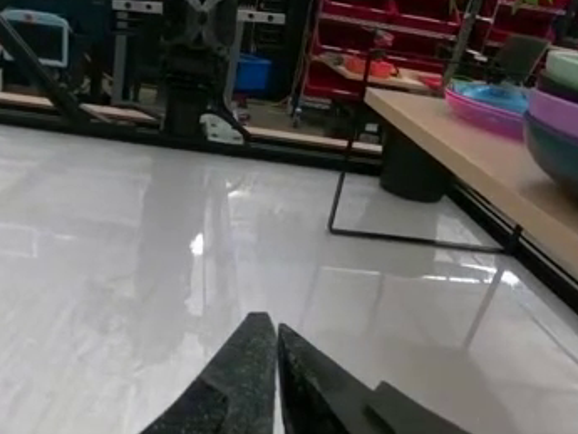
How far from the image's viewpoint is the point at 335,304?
423 mm

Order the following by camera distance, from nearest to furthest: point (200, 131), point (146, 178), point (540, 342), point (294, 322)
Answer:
point (294, 322) → point (540, 342) → point (146, 178) → point (200, 131)

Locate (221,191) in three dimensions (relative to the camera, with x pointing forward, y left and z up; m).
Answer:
(0.589, 0.074, 0.027)

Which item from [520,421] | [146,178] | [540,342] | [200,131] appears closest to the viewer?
[520,421]

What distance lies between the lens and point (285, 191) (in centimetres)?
62.7

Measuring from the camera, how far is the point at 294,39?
3447 millimetres

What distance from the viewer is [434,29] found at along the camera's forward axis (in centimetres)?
339.9

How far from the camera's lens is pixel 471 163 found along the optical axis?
1.036ft

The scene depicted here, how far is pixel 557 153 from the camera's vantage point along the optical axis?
25.8cm

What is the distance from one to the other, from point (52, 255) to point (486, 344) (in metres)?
0.330

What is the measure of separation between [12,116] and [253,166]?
1.022 feet

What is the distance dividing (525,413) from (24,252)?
360mm

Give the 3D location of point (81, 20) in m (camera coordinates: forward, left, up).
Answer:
(2.114, 0.830, 0.784)

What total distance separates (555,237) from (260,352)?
0.649 ft

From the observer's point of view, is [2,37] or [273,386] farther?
[2,37]

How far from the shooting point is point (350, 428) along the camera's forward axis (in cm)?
6.3

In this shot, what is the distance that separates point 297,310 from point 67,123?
0.431m

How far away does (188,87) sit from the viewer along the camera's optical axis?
2.284 ft

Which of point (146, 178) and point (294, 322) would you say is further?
point (146, 178)

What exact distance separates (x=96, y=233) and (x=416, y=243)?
31.0cm

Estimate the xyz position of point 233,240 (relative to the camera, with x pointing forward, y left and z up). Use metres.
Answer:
(0.487, 0.051, -0.021)

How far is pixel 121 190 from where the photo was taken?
0.539m

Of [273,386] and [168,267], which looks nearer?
[273,386]
